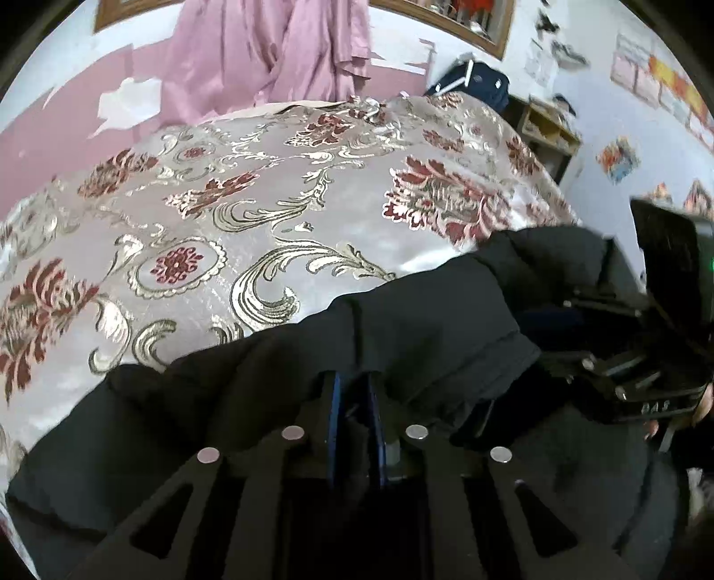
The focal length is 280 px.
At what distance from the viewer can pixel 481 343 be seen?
12.4 centimetres

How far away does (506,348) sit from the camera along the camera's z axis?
4.90 inches

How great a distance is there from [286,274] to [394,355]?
10.3 cm

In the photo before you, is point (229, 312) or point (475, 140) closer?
point (229, 312)

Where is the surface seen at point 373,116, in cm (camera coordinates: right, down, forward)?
(6.7, -61.9, 71.5)

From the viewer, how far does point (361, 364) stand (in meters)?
0.112

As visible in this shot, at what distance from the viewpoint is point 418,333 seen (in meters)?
0.124

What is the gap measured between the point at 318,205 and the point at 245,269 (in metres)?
0.090

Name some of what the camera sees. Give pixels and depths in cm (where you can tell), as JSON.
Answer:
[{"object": "floral cover", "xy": [250, 210], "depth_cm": 22.2}, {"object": "dark bag", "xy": [469, 85]}, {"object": "large black padded jacket", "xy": [415, 321], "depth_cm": 12.6}]

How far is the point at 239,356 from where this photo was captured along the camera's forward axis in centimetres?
11.7

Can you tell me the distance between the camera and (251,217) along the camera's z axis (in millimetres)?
216

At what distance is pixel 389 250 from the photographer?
8.26 inches

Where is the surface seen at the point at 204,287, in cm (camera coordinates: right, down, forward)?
(-10.3, -1.6, 17.1)

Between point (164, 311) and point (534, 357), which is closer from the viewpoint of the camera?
point (534, 357)

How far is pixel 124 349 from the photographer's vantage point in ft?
0.424

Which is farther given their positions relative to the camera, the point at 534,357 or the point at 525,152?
the point at 525,152

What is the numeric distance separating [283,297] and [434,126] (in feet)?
2.903

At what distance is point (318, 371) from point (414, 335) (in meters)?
0.047
